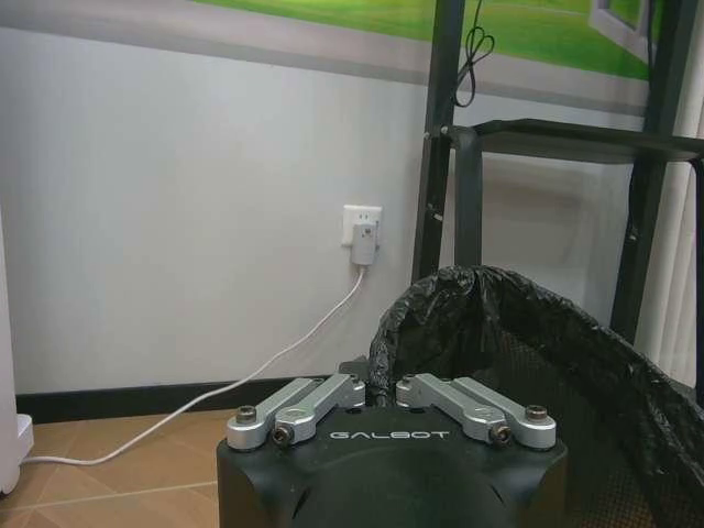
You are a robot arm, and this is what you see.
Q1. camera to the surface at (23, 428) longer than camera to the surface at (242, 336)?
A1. No

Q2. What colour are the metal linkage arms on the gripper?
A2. The linkage arms are silver.

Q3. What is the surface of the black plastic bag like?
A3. It is shiny and covered in wrinkles.

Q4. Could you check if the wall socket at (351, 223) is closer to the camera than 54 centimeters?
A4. No

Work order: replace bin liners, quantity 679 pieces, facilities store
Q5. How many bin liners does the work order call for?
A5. The work order calls for 679 pieces.

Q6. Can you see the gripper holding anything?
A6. No, nothing visible

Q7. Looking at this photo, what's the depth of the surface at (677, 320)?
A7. About 101.0 centimeters

